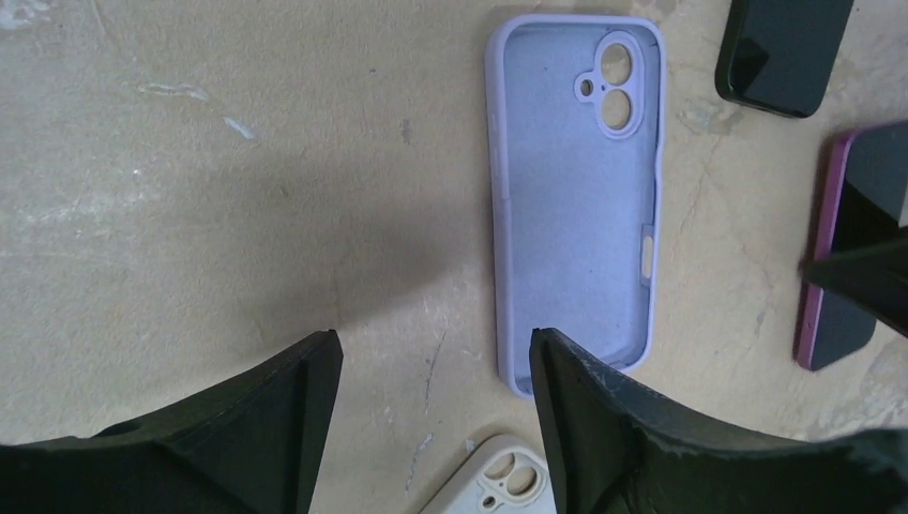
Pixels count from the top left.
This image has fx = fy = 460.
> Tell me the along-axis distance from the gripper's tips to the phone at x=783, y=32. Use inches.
Around 5 inches to go.
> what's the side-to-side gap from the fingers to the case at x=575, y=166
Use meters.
Best guess: 0.05 meters right.
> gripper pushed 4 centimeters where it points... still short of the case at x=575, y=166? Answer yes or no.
Yes.
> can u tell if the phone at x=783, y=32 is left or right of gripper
Right!
